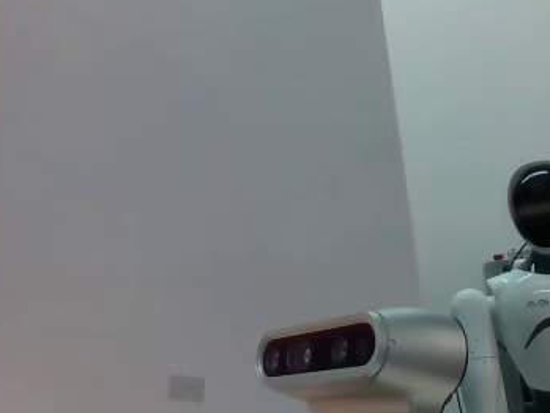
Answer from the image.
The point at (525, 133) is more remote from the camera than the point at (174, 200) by 2017 mm.
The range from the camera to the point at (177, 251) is 811 mm.
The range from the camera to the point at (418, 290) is 768 mm.
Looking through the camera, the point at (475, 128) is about 2865 mm away.
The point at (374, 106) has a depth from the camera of 804 mm.
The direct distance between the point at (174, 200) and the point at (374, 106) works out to 187 mm.
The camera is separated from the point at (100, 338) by 811 mm.
